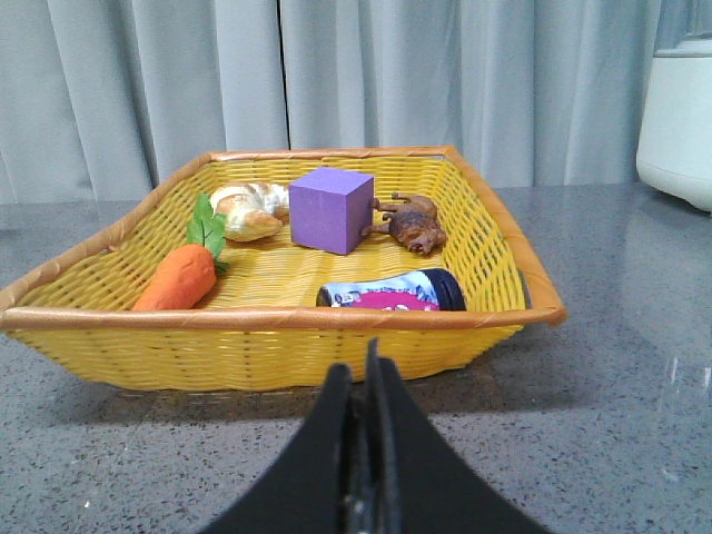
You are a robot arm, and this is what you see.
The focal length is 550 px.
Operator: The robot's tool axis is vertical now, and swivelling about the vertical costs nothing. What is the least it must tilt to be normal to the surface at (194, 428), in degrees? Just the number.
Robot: 0
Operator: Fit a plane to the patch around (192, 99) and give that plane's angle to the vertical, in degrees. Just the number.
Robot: 0
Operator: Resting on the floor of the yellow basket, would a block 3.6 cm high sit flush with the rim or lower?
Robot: yes
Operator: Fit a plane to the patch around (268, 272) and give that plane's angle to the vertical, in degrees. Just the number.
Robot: 87
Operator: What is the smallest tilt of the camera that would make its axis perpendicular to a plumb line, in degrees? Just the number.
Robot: 21
